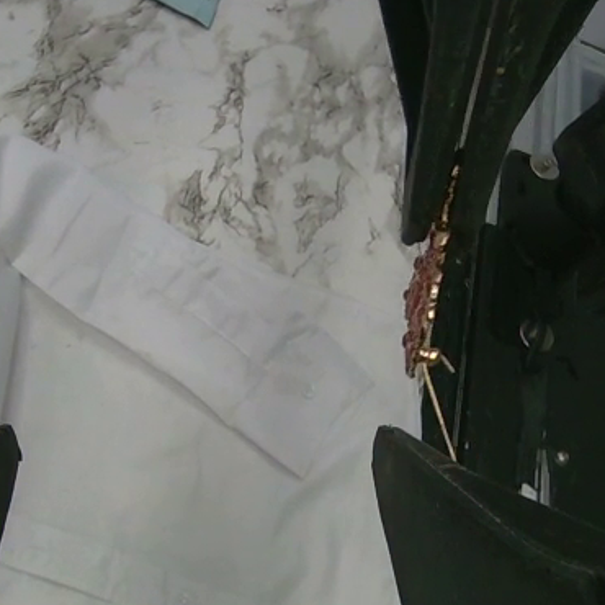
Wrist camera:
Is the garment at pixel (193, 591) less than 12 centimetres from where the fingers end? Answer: No.
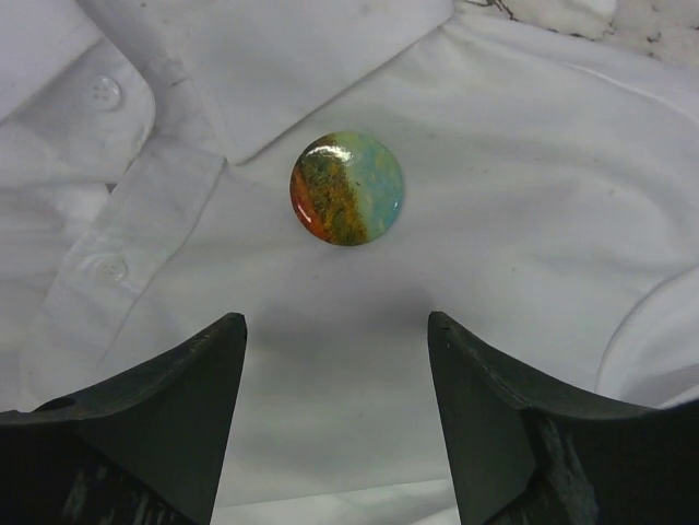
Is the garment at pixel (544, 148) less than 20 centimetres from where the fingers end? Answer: Yes.
